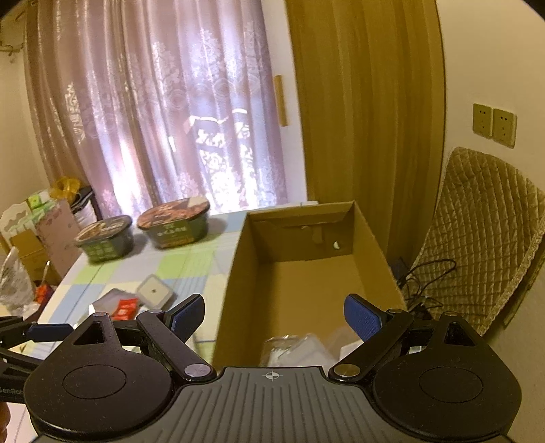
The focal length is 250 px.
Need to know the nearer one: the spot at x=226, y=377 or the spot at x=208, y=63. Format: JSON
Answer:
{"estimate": "spot at x=226, y=377"}
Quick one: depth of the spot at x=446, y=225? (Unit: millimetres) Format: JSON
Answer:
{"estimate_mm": 657}
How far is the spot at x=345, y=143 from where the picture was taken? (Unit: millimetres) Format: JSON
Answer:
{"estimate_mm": 679}
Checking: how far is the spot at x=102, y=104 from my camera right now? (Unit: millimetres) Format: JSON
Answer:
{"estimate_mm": 1178}
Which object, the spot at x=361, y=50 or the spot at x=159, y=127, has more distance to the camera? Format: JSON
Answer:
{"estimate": "spot at x=159, y=127"}
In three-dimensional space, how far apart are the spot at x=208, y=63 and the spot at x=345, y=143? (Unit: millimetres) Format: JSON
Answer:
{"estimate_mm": 1047}
